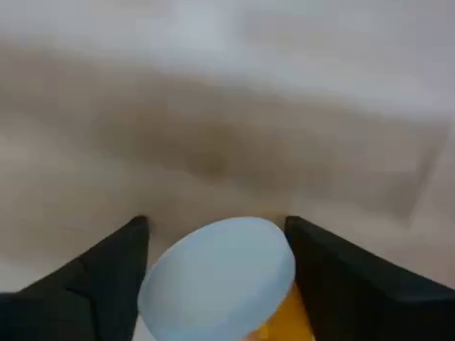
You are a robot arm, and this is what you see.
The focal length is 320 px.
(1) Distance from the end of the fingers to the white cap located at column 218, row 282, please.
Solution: My estimate: 1.8 cm.
